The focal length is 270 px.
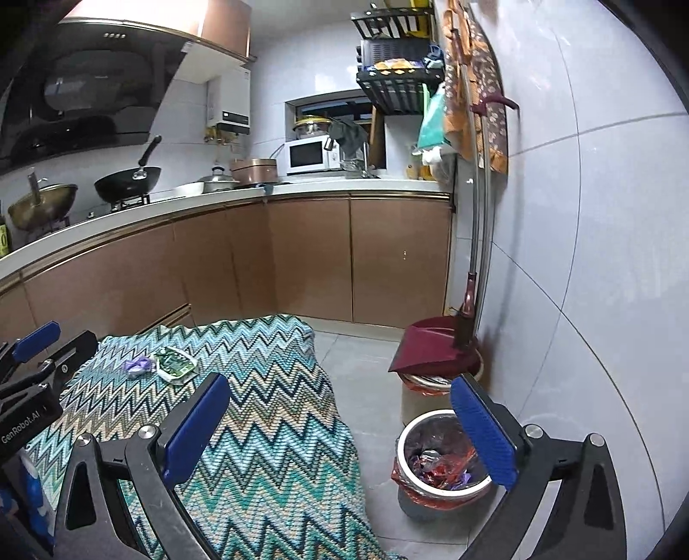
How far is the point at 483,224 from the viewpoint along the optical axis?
58.8 cm

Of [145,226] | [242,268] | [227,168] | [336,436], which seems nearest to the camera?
[336,436]

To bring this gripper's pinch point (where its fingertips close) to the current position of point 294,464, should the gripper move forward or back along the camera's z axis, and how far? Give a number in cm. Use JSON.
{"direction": "forward", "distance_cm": 15.3}

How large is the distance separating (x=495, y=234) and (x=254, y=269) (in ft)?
3.526

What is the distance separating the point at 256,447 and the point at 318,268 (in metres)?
1.079

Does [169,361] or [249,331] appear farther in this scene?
[249,331]

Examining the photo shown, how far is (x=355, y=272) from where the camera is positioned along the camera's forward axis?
4.162ft

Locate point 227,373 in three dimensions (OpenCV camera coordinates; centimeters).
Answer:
(-21.1, 13.7, 45.4)

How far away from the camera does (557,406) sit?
0.963 feet

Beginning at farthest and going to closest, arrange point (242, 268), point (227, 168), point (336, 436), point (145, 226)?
point (227, 168) > point (242, 268) > point (145, 226) > point (336, 436)

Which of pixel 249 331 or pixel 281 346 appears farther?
pixel 249 331

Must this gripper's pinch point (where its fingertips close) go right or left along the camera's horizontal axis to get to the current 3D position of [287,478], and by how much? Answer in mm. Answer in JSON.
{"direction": "left", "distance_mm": 64}

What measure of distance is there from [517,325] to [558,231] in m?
0.277

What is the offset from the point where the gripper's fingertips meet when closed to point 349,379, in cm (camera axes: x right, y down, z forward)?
(3.7, 30.5, 98.3)

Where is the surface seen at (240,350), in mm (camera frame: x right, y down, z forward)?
(-208, 105, 521)

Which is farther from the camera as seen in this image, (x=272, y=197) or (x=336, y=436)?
(x=272, y=197)

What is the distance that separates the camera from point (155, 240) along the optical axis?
693mm

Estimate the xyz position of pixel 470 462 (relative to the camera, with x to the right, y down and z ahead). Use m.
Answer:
(0.328, 0.406, 0.517)

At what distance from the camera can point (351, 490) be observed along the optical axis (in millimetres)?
252

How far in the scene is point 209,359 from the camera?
489 millimetres

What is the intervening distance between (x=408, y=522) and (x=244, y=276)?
1.170 metres

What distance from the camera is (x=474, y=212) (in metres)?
0.585

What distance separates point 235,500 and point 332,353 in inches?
42.18

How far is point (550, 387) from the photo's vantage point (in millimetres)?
333

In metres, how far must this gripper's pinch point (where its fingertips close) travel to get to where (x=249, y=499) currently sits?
0.244

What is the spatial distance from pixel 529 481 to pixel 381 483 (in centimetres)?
79.3

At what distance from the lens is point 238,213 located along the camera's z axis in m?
1.083
